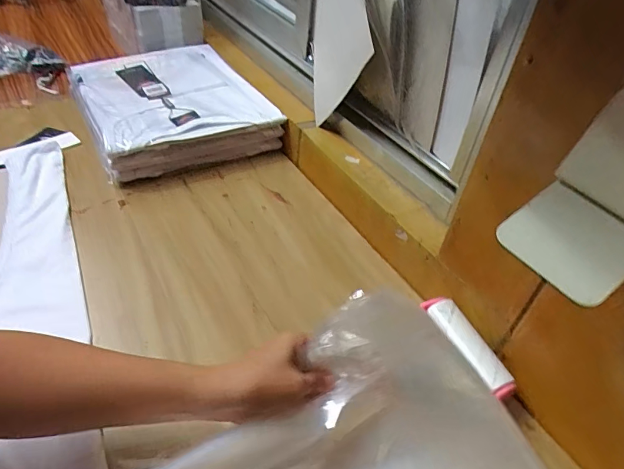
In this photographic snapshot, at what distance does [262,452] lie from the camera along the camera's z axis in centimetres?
32.6

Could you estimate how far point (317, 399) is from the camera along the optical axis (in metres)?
0.363

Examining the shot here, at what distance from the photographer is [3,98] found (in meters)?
0.790

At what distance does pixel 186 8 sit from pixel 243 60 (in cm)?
13.7

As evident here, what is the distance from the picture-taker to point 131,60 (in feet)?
2.642

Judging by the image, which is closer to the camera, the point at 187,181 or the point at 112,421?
the point at 112,421

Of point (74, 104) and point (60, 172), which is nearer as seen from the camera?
point (60, 172)

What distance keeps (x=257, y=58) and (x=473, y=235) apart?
587 millimetres

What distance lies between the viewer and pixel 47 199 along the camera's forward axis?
57.5 centimetres

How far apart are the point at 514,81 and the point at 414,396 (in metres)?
0.266

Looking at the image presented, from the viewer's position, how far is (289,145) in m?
0.694

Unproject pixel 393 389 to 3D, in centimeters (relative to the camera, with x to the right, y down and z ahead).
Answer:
(6.9, 13.2, 37.4)

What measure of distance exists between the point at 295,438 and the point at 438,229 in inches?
10.61

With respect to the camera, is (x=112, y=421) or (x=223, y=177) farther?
(x=223, y=177)

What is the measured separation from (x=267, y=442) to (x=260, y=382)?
0.145 ft

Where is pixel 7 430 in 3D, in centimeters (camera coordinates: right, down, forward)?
(-20.9, 13.4, 30.1)

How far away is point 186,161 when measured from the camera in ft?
2.139

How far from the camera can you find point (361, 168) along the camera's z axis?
59.5cm

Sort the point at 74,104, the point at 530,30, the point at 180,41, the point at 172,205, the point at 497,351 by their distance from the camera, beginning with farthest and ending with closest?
the point at 180,41 > the point at 74,104 > the point at 172,205 > the point at 497,351 > the point at 530,30

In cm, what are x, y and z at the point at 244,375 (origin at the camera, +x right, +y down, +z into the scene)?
(-5.1, 10.6, 33.3)

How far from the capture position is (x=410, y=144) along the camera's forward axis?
540mm

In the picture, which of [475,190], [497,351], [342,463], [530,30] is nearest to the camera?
[530,30]

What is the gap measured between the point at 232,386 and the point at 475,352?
239mm
